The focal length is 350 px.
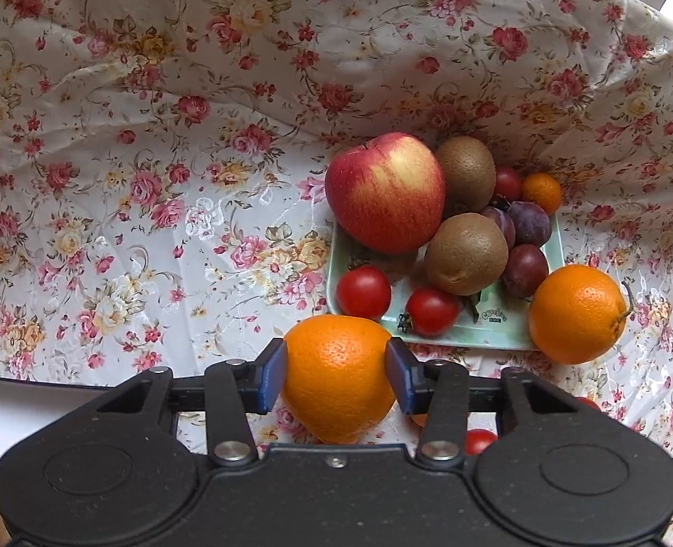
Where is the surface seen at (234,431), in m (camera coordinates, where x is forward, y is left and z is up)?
(0.067, 0.021, -0.034)

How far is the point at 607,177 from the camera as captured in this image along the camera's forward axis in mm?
236

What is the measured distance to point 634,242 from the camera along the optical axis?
266 mm

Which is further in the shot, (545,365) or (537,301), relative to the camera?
(545,365)

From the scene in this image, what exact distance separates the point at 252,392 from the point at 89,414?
0.164 feet

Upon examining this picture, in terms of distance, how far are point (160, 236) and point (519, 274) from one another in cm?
26.1

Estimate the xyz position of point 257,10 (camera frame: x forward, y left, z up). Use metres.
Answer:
(0.183, 0.053, 0.175)

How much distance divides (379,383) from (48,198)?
0.288 m

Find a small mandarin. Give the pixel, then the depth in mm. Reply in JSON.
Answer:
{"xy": [543, 192], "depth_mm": 241}

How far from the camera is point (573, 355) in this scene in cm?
18.0

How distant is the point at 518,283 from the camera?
0.722 feet

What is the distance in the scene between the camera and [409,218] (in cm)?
19.4

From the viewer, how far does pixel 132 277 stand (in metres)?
0.231

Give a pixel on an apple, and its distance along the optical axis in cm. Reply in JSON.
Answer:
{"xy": [384, 192], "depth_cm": 18.7}

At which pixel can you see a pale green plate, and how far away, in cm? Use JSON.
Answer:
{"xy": [514, 334], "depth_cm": 23.2}

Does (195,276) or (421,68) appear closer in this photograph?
(421,68)

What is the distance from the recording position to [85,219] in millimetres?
234

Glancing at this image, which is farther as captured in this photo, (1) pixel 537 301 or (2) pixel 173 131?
(2) pixel 173 131

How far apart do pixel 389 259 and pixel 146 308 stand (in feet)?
0.581

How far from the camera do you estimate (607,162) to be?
22.3cm
